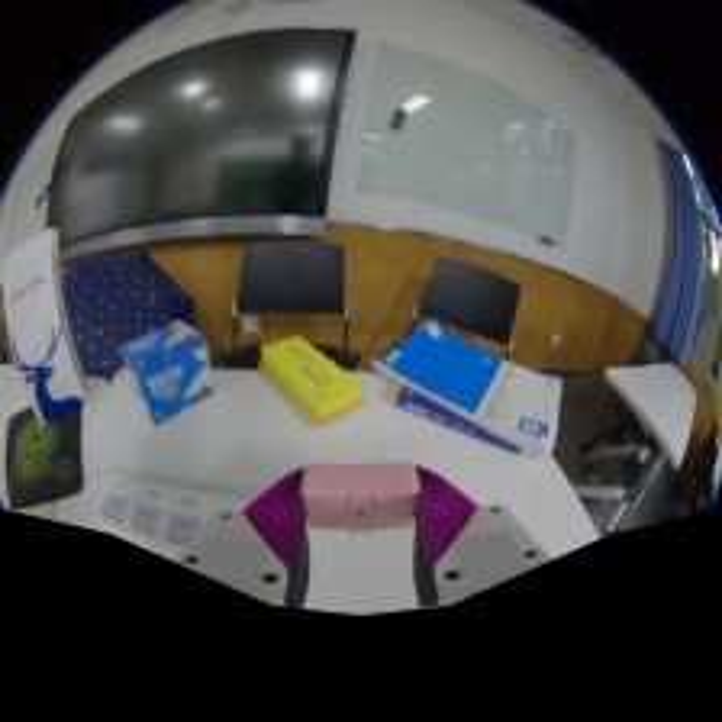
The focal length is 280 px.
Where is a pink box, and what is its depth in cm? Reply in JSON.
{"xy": [349, 497], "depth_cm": 12.3}
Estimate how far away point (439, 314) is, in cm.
125.1
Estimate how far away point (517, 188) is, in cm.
123.4
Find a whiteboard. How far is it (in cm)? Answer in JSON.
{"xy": [478, 149], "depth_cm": 108.3}
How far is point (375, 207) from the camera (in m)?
1.237
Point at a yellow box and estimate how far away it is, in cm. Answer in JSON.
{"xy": [311, 381], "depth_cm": 36.6}
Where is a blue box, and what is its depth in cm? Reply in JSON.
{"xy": [169, 365], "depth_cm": 28.9}
